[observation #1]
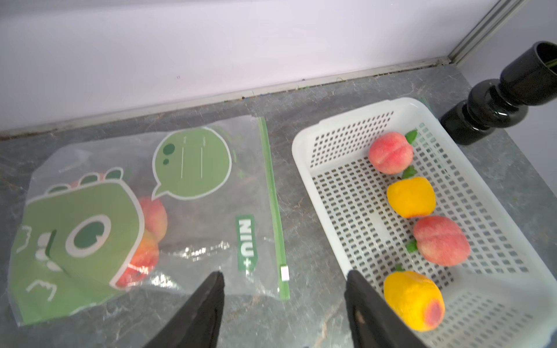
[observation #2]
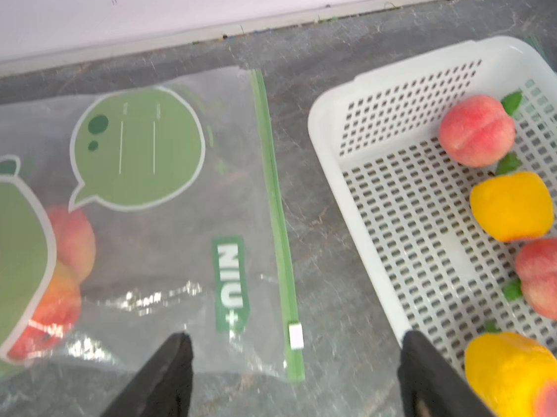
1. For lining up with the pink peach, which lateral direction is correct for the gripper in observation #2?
Right.
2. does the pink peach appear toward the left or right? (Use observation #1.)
Right.
